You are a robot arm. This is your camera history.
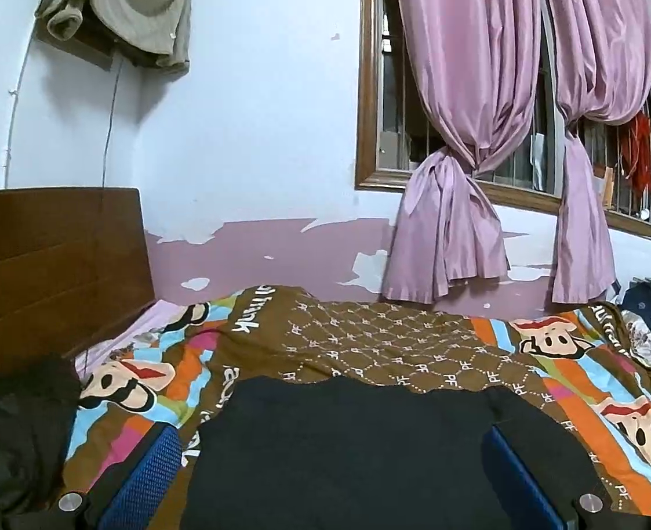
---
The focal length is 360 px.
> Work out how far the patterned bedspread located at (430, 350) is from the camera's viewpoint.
It's about 85.7 centimetres away.
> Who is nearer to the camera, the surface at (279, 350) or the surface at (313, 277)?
That's the surface at (279, 350).
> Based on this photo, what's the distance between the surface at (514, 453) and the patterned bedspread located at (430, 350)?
~82.5 centimetres
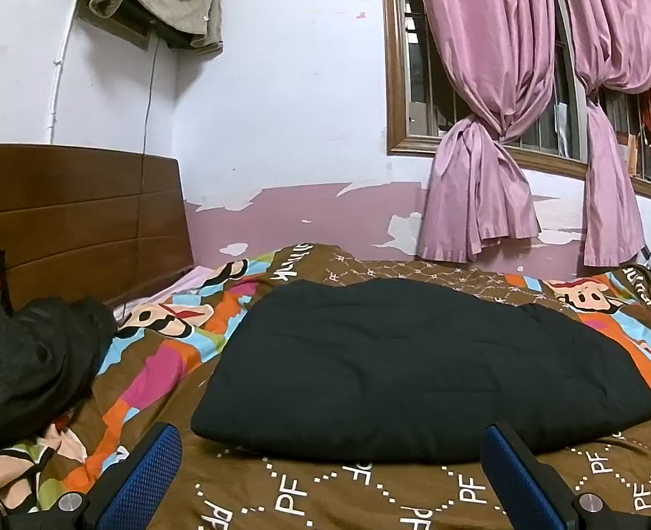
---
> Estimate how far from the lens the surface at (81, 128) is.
87.8 centimetres.
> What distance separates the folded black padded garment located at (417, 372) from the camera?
29.7 centimetres, roughly.
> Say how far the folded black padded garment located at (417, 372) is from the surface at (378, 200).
About 115.8 centimetres.
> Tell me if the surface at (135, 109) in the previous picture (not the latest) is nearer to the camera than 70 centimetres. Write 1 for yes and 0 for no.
0
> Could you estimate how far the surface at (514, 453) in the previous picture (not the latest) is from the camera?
Depth: 7.7 centimetres.
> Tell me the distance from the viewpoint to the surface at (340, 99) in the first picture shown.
Roughly 129.2 centimetres.
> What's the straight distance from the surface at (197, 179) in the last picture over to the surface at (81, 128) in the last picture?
Straight line: 62.4 centimetres.
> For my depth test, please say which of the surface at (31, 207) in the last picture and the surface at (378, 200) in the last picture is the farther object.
That would be the surface at (378, 200) in the last picture.
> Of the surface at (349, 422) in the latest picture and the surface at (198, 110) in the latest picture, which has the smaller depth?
Pretty sure it's the surface at (349, 422) in the latest picture.
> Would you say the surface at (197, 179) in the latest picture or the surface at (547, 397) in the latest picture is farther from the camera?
The surface at (197, 179) in the latest picture, by depth.
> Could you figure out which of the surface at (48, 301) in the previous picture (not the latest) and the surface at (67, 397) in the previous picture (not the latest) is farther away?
The surface at (48, 301) in the previous picture (not the latest) is further away.
